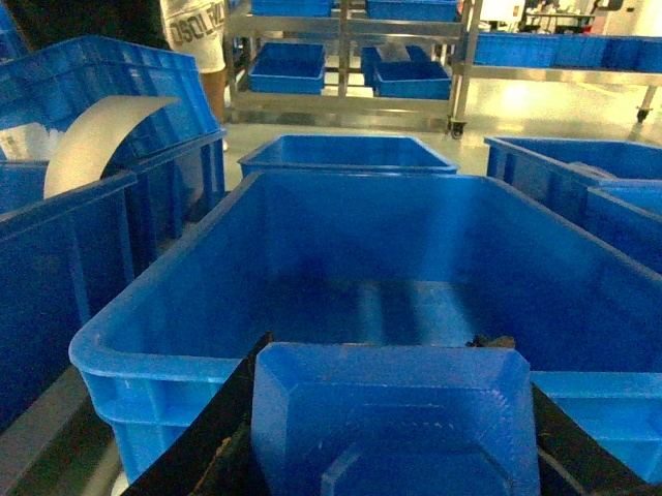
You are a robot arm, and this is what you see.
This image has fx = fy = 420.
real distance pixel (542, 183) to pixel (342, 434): 719 mm
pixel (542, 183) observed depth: 680 mm
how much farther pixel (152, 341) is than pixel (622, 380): 62 mm
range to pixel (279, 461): 60 mm
